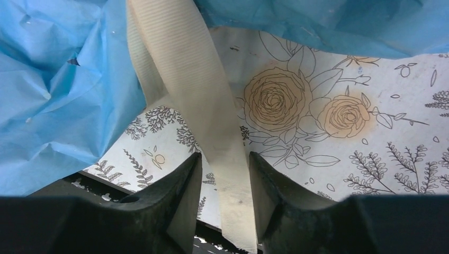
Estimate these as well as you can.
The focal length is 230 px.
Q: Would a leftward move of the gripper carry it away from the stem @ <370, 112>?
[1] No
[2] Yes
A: [2] Yes
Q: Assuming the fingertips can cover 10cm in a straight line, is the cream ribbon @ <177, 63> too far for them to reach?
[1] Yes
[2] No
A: [2] No
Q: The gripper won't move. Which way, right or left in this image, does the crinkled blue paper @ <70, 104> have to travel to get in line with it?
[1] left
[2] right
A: [2] right
